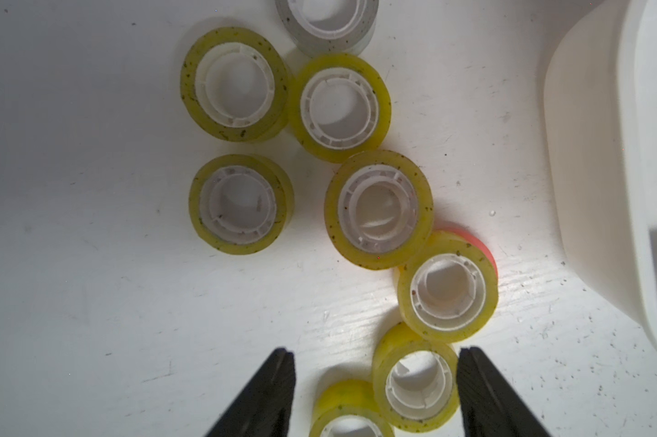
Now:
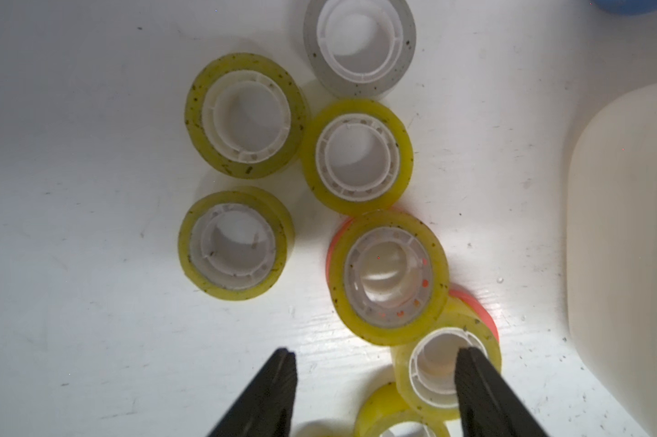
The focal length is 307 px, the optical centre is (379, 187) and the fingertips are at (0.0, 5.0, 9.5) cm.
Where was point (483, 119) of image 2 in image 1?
[456, 61]
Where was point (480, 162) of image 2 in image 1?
[458, 102]
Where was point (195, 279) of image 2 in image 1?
[208, 239]
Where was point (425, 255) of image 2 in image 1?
[410, 186]
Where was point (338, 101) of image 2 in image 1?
[315, 59]
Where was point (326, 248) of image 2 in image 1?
[323, 199]
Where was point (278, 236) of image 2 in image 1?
[277, 191]
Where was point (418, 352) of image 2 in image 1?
[418, 282]
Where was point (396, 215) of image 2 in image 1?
[380, 153]
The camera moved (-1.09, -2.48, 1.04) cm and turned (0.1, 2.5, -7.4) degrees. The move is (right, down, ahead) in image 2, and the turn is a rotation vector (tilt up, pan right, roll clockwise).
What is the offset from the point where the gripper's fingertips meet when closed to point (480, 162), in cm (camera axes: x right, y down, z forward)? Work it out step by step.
In image 1: (458, 102)
Lens distortion: small, but non-square pixels can throw off triangulation
Depth by eye ≈ 15.3 cm
Right of the camera = (x - centre x) * depth / focal length = (480 - 379) * 15.3 / 307 = 5.0 cm
Down from the camera = (y - centre y) * depth / focal length = (162 - 187) * 15.3 / 307 = -1.2 cm
Offset = (right, down, depth) - fingertips = (5.0, -1.2, 15.3) - (0.0, 5.0, 9.5) = (5.0, -6.2, 5.8) cm
Between the fingers? no
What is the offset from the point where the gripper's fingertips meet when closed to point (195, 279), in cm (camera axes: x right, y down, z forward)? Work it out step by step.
In image 1: (208, 239)
Lens distortion: small
Without the rotation = (208, 239) rotated by (-0.1, -2.5, 7.4) degrees = (184, 217)
Parallax in y = 217 - 279 = -62 px
Pixels from centre = 217 - 187 = 30 px
Depth = (focal length * move down - pixels from centre * move ahead) / parallax = (307 * (-2.48) - 30 * 1.04) / (-62) = (-761.36 - 31.2) / (-62) = -792.56 / (-62) = 12.8 cm
Right of the camera ≈ -7.7 cm
Down from the camera ≈ 3.6 cm
Offset = (right, down, depth) - fingertips = (-7.7, 3.6, 12.8) - (0.0, 5.0, 9.5) = (-7.7, -1.4, 3.3) cm
Between the fingers? no
